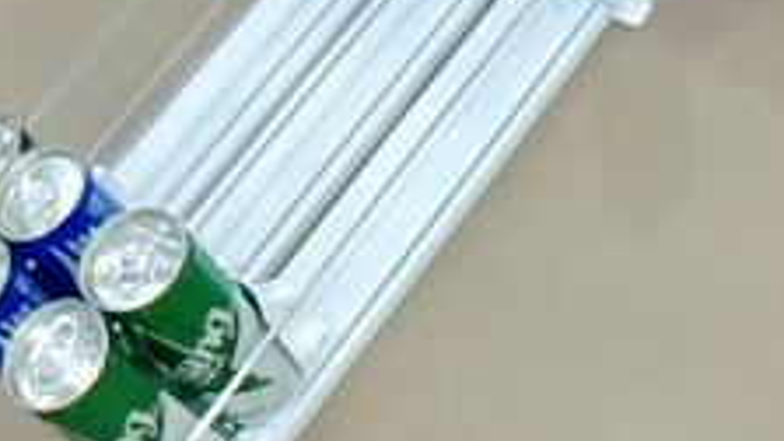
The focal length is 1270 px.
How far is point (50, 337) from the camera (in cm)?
52.8
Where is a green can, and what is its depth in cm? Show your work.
Location: (194, 320)
Endpoints: (147, 358), (230, 278)
Size in the image = sqrt((230 - 147)**2 + (358 - 278)**2) = 115 px
Physical size ~ 5.1 cm
Depth = focal length * physical size / size in the image = 1270 * 5.1 / 115 = 56.3 cm
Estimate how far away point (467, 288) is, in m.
0.643
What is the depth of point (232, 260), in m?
0.693
